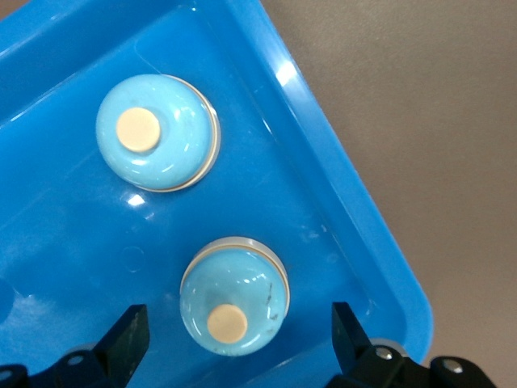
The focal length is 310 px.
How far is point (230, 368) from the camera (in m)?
0.202
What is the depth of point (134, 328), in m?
0.132
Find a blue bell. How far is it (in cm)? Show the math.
Pixel: (233, 296)
Edges: (234, 237), (234, 356)
Apparent span = 356 - 237 = 119 px
True span ≈ 6.3 cm
Distance from the camera = focal length · true span / apparent span = 310 · 6.3 / 119 = 16.4 cm
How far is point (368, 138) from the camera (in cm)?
18.7
